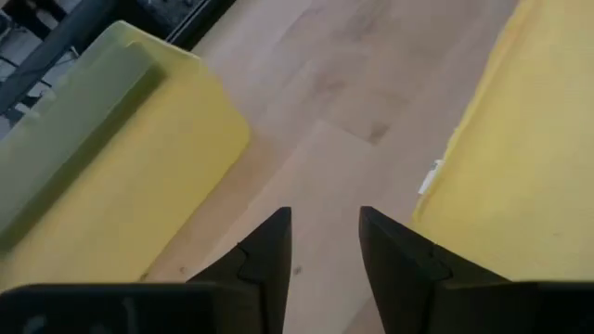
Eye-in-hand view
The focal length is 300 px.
Measured from the fingertips, the white tag is 8.2 centimetres away.
